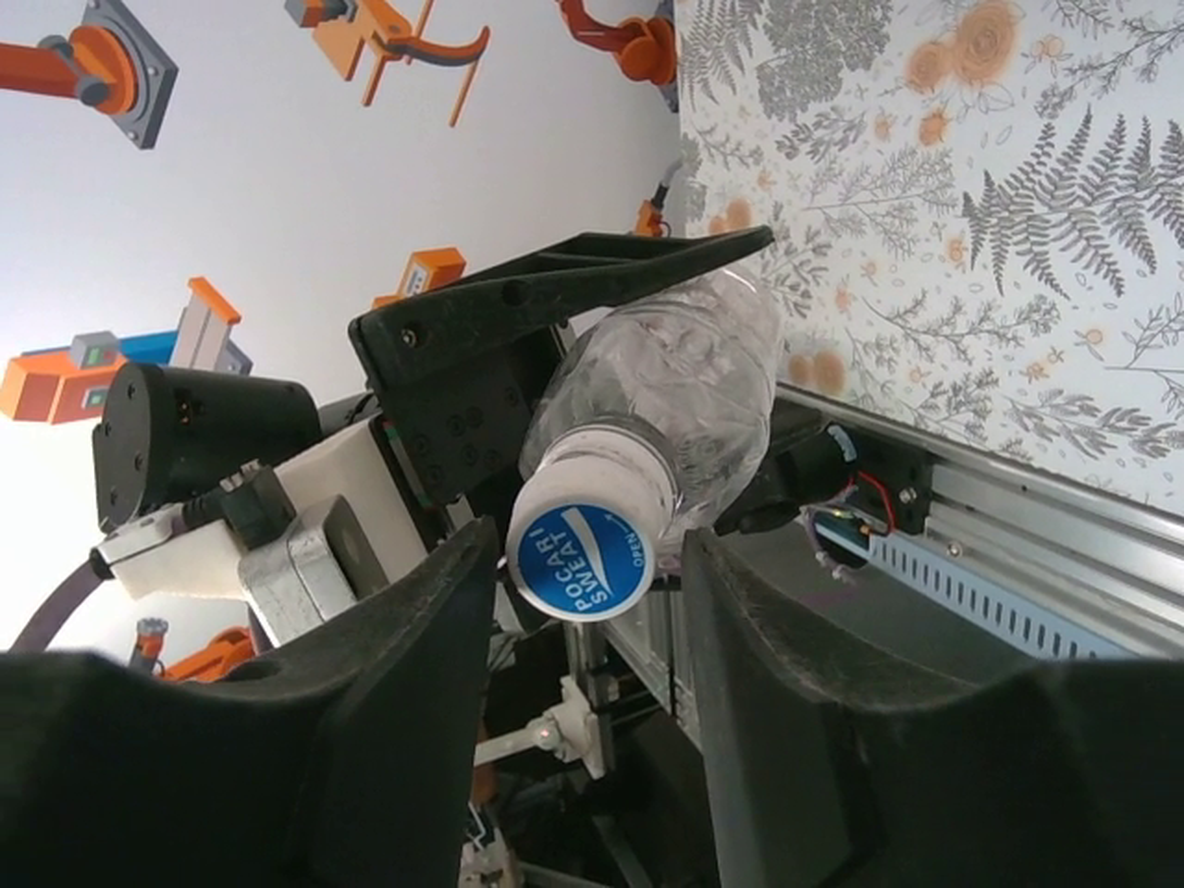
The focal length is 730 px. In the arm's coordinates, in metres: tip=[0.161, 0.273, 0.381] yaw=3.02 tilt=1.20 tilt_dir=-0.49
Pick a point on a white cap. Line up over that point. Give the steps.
White cap: pixel (594, 509)
Going straight down, the gripper lands at: (666, 514)
Gap right in the image ≈ 0.010 m (measured in the arm's xy plane; from this camera angle, the point appears left of the landing spot)
Gap up in the image ≈ 0.014 m
Image right, in the arm's axes = (cos(yaw), sin(yaw)) = (cos(3.02), sin(3.02)) = (-0.993, 0.121)
Image up, in the arm's axes = (-sin(yaw), cos(yaw)) = (-0.121, -0.993)
Move = gap right × image right + gap up × image up = 0.010 × (-0.993, 0.121) + 0.014 × (-0.121, -0.993) = (-0.012, -0.013) m
New position = tip + move = (0.161, 0.273) + (-0.012, -0.013) = (0.149, 0.260) m
Length of the move = √((-0.012)² + (-0.013)²) = 0.018 m
Lined up before the move (within 0.02 m)? 0.018 < 0.02, so yes
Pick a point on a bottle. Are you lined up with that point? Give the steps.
Bottle: pixel (648, 435)
Going straight down, the gripper lands at: (666, 514)
Gap right in the image ≈ -0.015 m
Gap up in the image ≈ 0.011 m
Image right, in the arm's axes = (cos(yaw), sin(yaw)) = (cos(3.02), sin(3.02)) = (-0.993, 0.121)
Image up, in the arm's axes = (-sin(yaw), cos(yaw)) = (-0.121, -0.993)
Move = gap right × image right + gap up × image up = -0.015 × (-0.993, 0.121) + 0.011 × (-0.121, -0.993) = (0.014, -0.013) m
New position = tip + move = (0.161, 0.273) + (0.014, -0.013) = (0.175, 0.260) m
Length of the move = √(0.014² + (-0.013)²) = 0.019 m
Lined up (within 0.02 m)? 0.019 < 0.02, so yes
